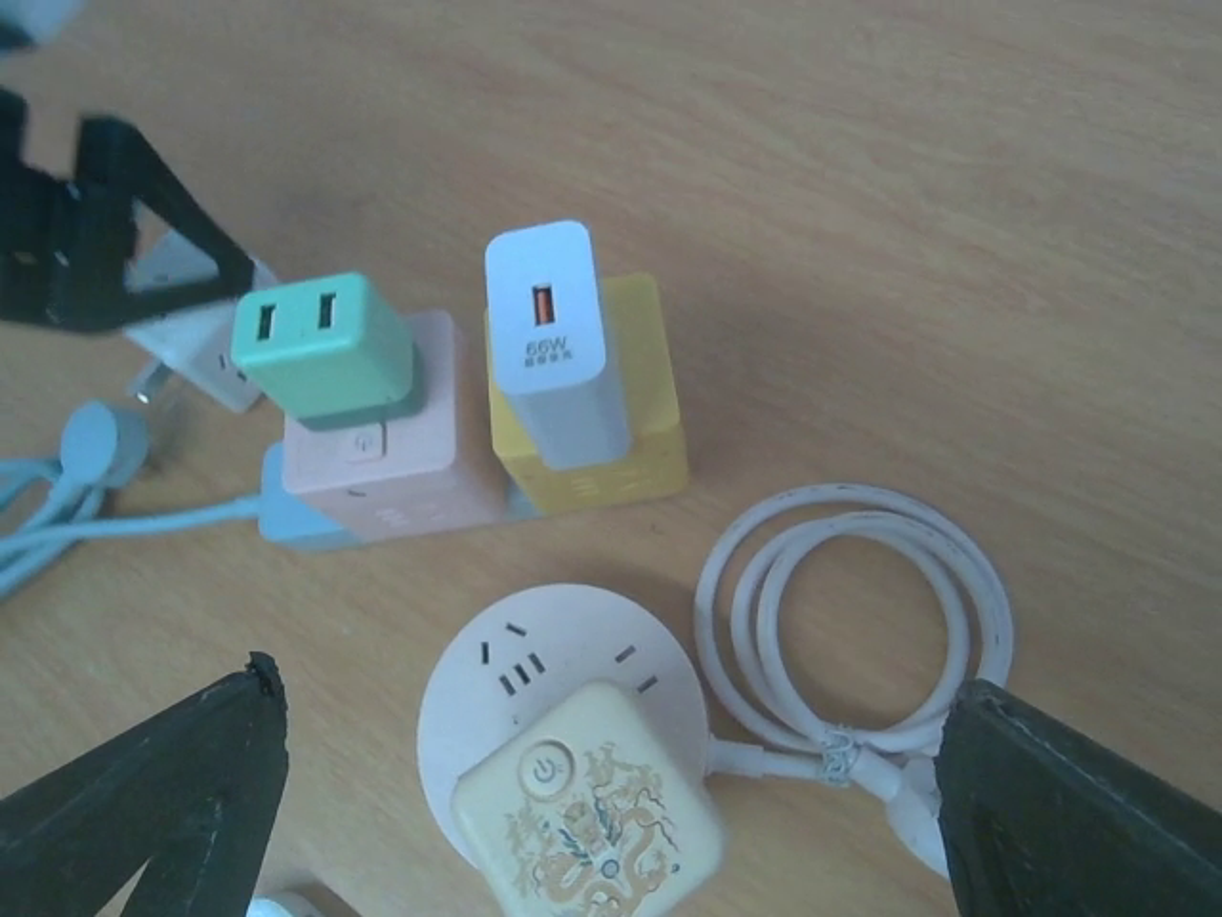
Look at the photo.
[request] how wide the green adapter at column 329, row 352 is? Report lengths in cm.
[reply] Around 4.9 centimetres
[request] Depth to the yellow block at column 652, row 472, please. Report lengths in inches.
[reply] Around 10.1 inches
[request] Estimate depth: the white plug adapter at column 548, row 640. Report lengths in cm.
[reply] Around 26.5 centimetres
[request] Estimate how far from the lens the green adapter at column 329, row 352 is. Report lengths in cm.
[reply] Around 20.2 centimetres
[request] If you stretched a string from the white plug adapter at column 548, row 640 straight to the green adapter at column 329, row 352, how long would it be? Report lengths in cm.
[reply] Around 12.5 centimetres
